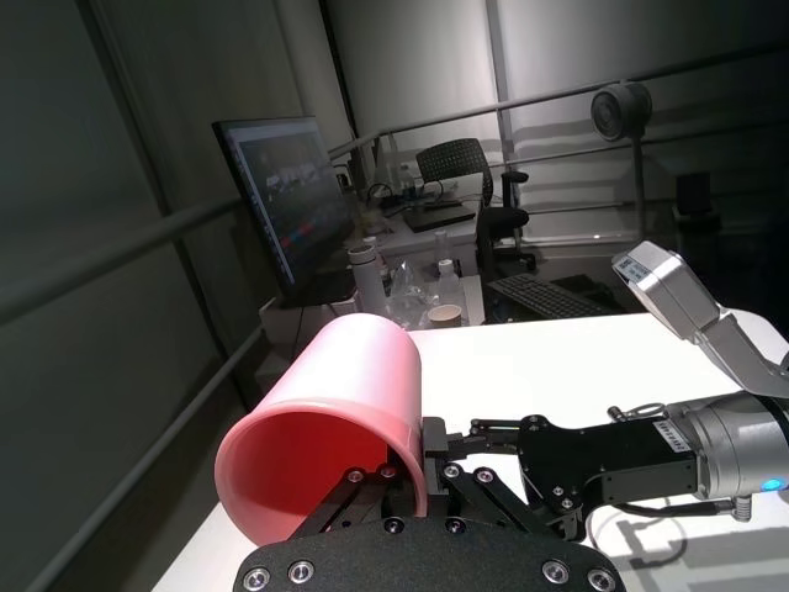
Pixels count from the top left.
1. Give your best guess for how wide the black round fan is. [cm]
28.9
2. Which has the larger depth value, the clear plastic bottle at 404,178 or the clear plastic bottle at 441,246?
clear plastic bottle at 404,178
